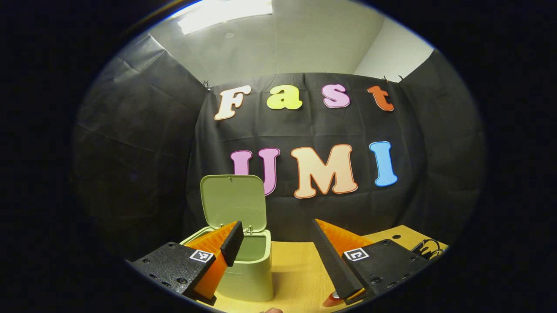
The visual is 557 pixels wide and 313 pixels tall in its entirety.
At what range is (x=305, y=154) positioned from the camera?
2.417ft

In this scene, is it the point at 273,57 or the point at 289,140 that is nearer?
the point at 289,140

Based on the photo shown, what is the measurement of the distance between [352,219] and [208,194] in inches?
29.02

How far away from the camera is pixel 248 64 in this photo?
173.6 centimetres

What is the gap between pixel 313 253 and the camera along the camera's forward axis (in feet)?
1.697

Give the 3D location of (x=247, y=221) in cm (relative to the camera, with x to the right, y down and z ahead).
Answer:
(-8.7, 20.3, 35.2)

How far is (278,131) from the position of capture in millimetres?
788

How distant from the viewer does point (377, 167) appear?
2.125 ft

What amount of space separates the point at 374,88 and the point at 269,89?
0.785 metres

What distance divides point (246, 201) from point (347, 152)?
60.7 centimetres

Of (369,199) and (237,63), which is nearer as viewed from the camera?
(369,199)

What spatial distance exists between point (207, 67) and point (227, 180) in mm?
2375

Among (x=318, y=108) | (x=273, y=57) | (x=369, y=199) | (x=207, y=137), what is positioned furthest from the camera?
(x=273, y=57)

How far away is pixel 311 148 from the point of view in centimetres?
74.0

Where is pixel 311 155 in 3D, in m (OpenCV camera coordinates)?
(0.177, -0.023, 0.730)

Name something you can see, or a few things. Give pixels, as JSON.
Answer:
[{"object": "pale green bin", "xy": [249, 269]}, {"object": "red can", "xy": [333, 299]}]

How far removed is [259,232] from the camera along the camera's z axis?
1.144 ft

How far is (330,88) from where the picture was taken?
785 millimetres
